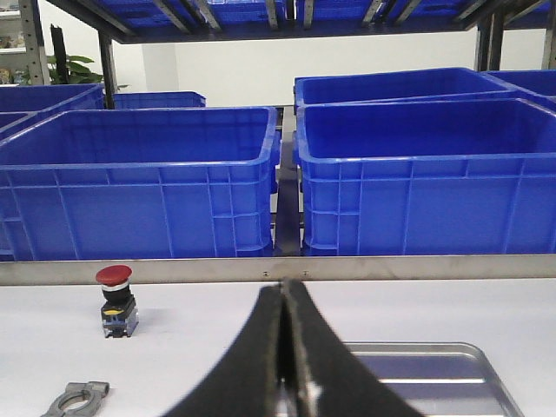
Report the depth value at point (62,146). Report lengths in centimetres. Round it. 82 cm
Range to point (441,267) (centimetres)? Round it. 59 cm
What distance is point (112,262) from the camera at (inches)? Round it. 24 in
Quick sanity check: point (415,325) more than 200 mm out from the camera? Yes
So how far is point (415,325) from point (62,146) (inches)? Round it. 28 in
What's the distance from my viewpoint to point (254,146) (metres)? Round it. 0.85 m
